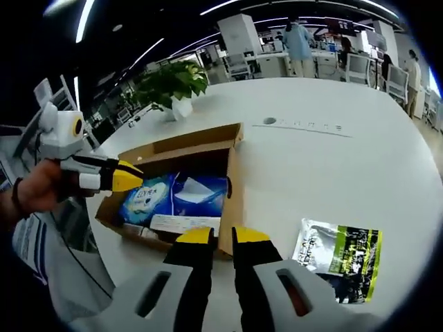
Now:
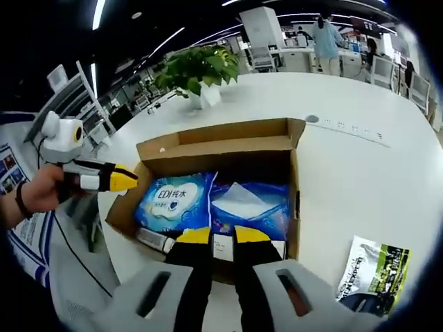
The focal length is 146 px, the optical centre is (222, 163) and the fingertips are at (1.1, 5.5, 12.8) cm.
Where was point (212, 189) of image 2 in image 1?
[174, 185]
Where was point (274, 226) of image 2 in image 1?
[215, 206]
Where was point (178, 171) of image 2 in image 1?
[152, 174]
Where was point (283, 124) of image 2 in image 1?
[234, 129]
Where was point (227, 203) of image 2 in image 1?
[185, 193]
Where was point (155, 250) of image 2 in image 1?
[135, 239]
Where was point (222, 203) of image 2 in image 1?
[182, 194]
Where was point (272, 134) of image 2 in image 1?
[224, 138]
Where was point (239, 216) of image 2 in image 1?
[193, 202]
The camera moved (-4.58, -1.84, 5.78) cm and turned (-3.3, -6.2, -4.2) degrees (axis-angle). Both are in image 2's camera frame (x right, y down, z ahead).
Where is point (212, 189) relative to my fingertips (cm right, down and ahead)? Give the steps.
Match in image 1: (174, 185)
Lens distortion: too large to triangulate
Depth ~ 21.0 cm
Right of the camera = (x - centre x) * depth / focal length = (212 - 222) * 21.0 / 146 = -1.4 cm
Down from the camera = (y - centre y) * depth / focal length = (189 - 163) * 21.0 / 146 = 3.7 cm
Offset = (right, down, depth) - fingertips = (-1.4, 3.7, 21.0) - (1.1, 5.5, 12.8) = (-2.5, -1.8, 8.2) cm
If I closed now, would that point be between the fingertips? no
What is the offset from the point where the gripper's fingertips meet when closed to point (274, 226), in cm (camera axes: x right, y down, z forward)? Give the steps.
Match in image 1: (215, 206)
Lens distortion: too large to triangulate
Depth ~ 13.8 cm
Right of the camera ~ 5.6 cm
Down from the camera ~ 6.7 cm
Offset = (right, down, depth) - fingertips = (5.6, 6.7, 13.8) - (1.1, 5.5, 12.8) = (4.5, 1.2, 1.0) cm
If I closed now, would that point be between the fingertips? maybe
